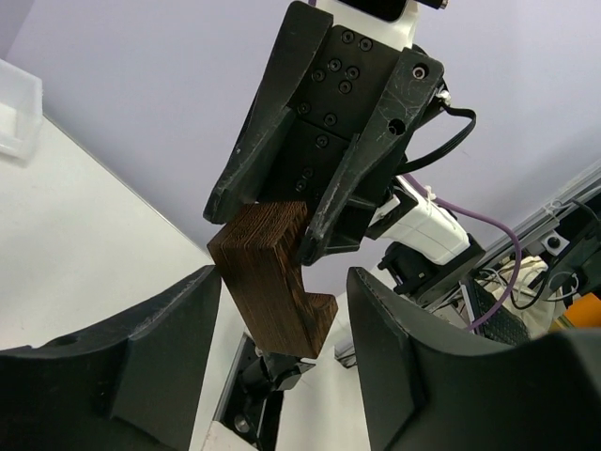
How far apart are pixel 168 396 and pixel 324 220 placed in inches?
2.71

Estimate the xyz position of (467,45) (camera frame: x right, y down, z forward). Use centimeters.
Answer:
(30.0, -32.7, 63.9)

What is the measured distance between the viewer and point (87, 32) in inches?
28.43

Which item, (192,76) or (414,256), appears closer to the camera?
(414,256)

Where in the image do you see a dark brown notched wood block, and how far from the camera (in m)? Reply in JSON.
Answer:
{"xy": [272, 272], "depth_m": 0.125}

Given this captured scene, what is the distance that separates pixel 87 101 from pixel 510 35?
2.741 feet

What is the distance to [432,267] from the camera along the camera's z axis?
0.501 meters

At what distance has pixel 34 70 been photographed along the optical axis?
764 mm

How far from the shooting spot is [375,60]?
0.572 feet

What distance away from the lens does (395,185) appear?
0.325 m

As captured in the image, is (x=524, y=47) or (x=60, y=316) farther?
(x=524, y=47)

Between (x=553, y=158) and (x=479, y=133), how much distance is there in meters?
0.154

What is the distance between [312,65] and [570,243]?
64.4cm

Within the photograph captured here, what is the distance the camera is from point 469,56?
0.646 meters

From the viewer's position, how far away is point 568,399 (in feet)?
0.112

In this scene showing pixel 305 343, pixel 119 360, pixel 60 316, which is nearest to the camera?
pixel 119 360

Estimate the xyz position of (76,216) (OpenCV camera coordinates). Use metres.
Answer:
(-0.380, -0.026, 0.628)

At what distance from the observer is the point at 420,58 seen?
0.166 m
